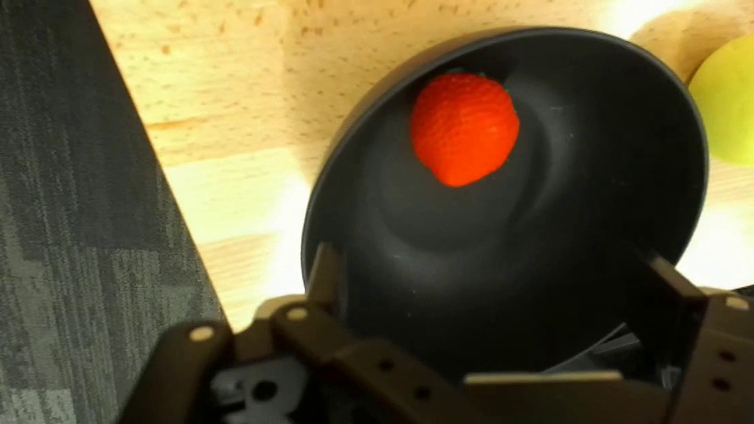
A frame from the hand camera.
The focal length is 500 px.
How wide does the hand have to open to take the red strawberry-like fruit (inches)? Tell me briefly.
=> 1.7 in or so.
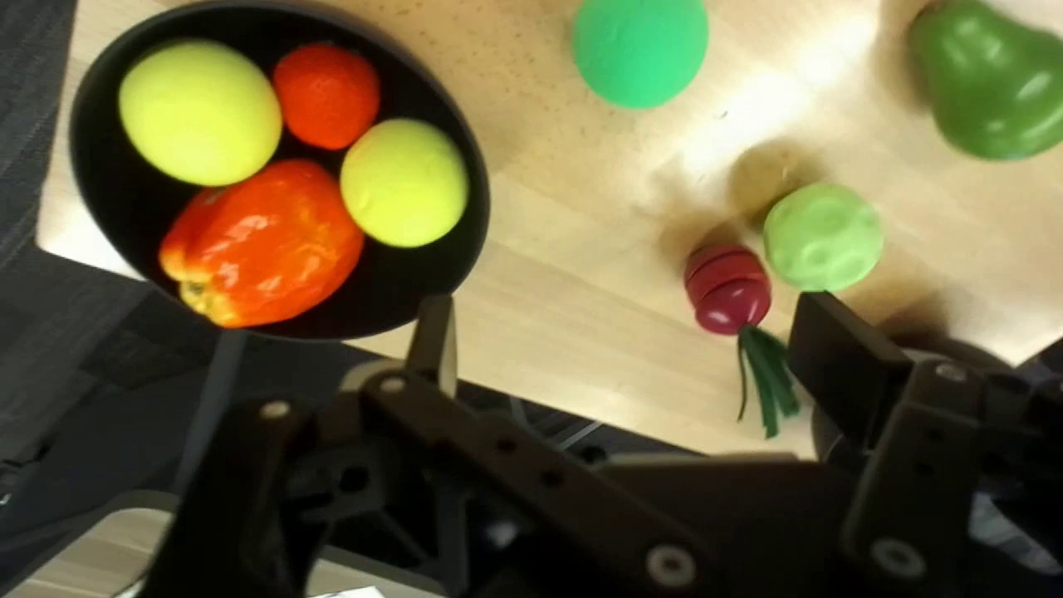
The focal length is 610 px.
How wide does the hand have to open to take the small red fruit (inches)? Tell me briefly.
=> 1.7 in or so.
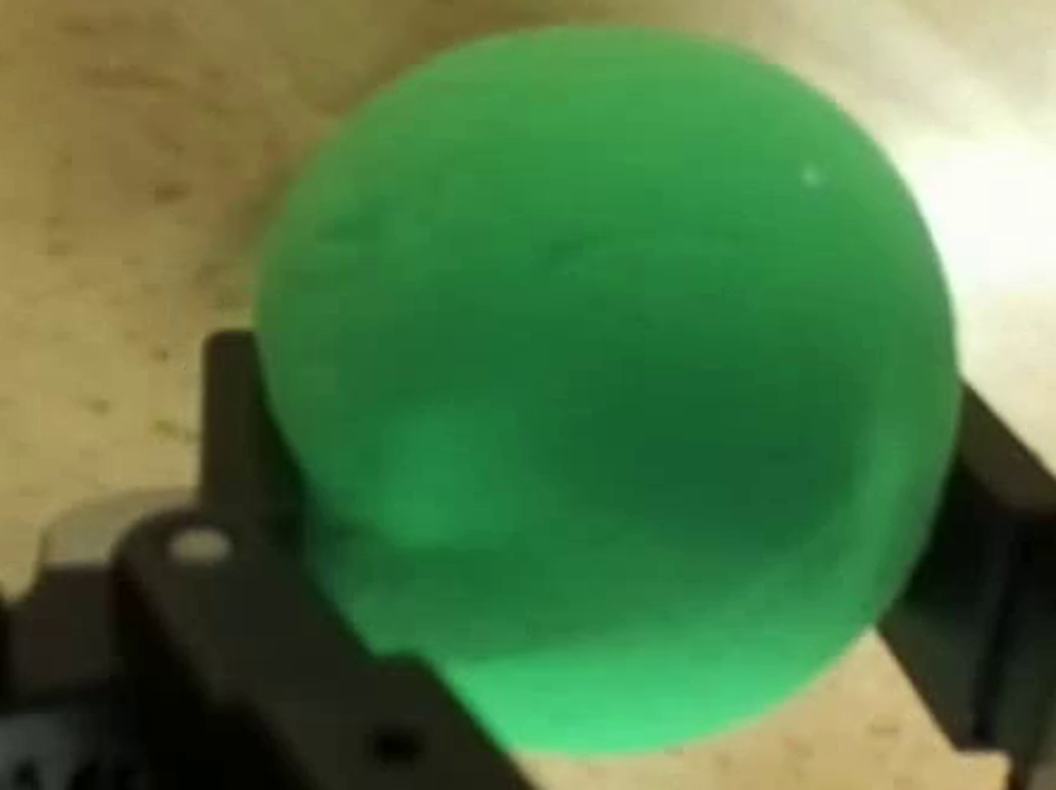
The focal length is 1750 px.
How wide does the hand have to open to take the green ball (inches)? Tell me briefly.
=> 2.1 in or so.
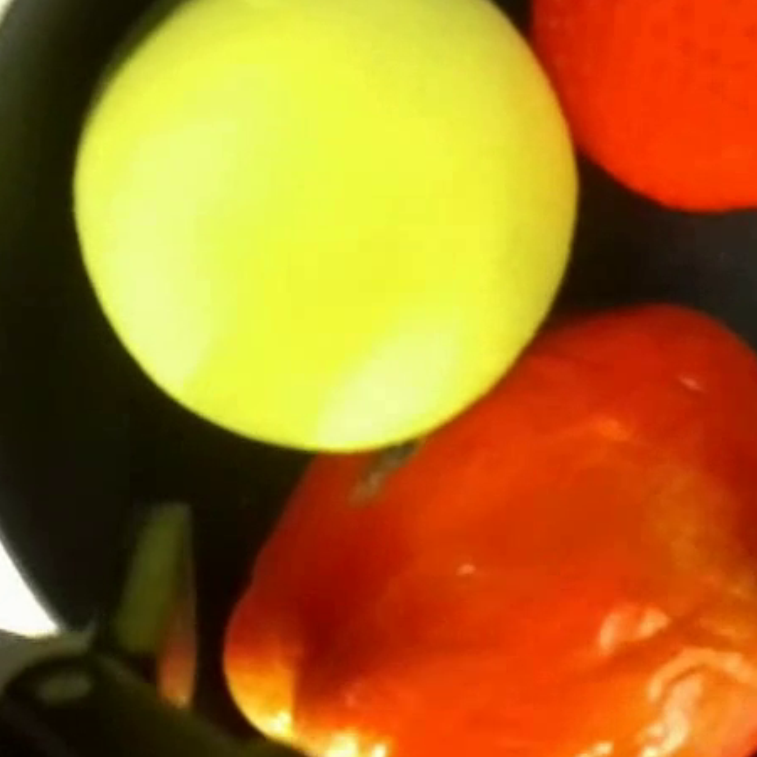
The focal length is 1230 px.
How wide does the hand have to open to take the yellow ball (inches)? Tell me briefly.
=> 2.2 in or so.
